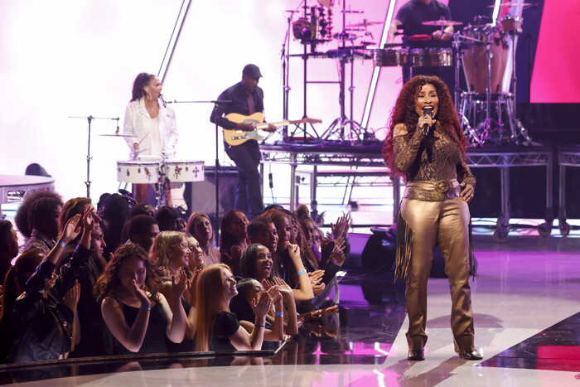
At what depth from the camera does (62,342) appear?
25.2 ft

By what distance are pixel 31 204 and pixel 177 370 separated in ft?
6.03

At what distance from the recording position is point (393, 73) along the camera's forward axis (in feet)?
84.2

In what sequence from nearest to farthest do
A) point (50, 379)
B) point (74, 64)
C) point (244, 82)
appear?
point (50, 379) → point (244, 82) → point (74, 64)

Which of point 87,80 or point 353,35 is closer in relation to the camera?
point 353,35

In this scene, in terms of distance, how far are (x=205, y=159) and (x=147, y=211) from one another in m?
15.0

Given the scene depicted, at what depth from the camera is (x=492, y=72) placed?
19109 mm

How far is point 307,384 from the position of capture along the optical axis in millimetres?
7441

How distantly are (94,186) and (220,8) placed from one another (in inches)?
130

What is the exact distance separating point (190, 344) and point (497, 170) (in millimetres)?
12764

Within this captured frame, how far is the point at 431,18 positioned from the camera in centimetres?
1973

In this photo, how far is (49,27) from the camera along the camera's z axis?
24.3 meters

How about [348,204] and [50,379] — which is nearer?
[50,379]

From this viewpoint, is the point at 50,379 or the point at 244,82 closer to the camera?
the point at 50,379

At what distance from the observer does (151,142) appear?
693 inches

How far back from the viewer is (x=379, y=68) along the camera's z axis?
25.8 metres

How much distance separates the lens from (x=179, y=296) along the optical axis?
7.58 metres

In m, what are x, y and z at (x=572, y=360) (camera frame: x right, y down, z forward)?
(1.38, 0.81, 8.28)

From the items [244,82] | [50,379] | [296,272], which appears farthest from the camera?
[244,82]

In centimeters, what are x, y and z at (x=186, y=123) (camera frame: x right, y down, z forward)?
(-155, -105, 2528)

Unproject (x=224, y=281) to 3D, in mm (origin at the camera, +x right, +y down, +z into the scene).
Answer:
(-310, 413, 7980)

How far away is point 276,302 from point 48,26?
16343mm

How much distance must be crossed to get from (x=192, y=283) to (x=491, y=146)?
10.2 metres
